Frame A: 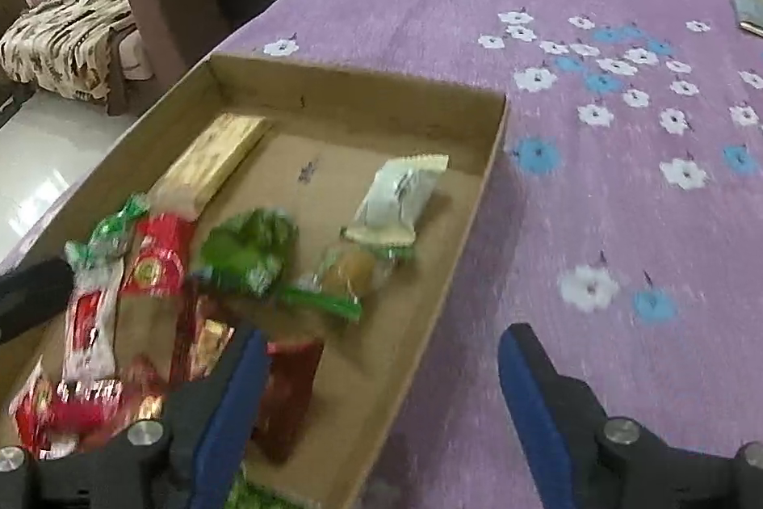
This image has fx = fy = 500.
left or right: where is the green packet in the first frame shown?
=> left
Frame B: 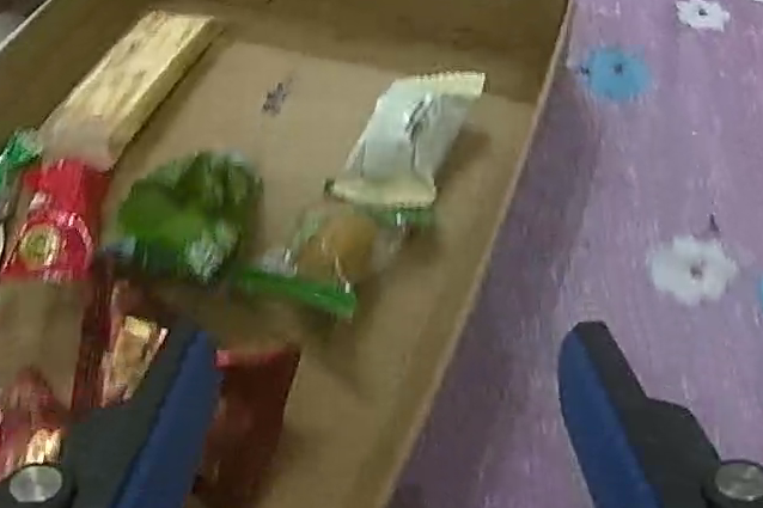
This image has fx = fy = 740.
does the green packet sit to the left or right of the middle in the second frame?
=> left
